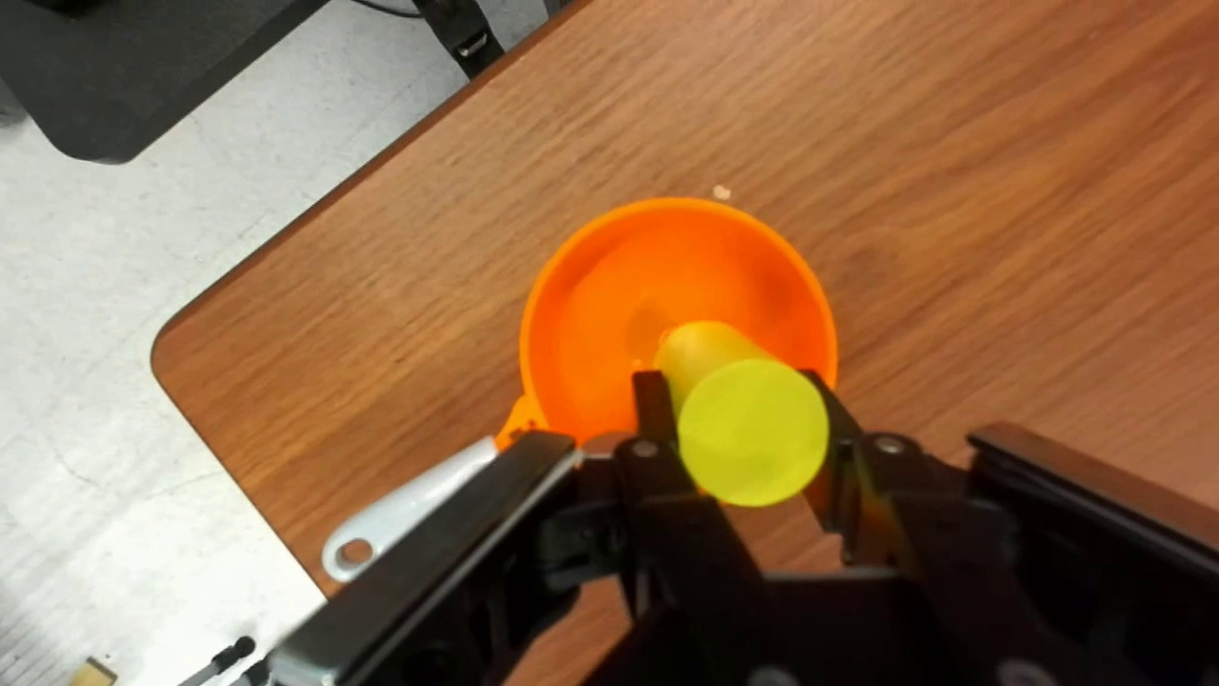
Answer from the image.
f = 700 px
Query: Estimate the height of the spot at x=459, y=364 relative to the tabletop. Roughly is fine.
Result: 0 in.
